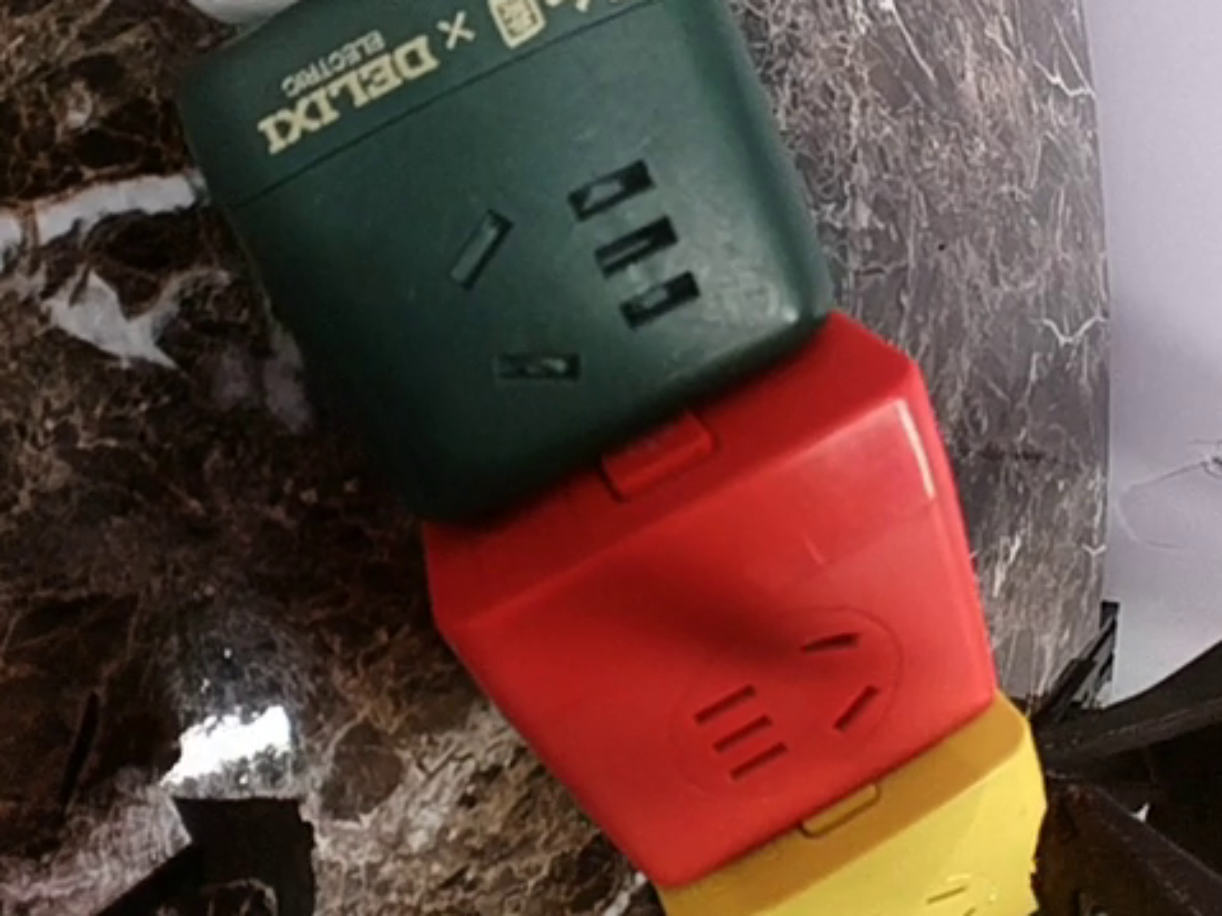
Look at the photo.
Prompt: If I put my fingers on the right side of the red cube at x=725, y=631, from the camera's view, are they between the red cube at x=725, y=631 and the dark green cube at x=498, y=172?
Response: no

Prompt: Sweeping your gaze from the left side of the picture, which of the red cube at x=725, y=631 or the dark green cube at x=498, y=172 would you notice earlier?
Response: the dark green cube

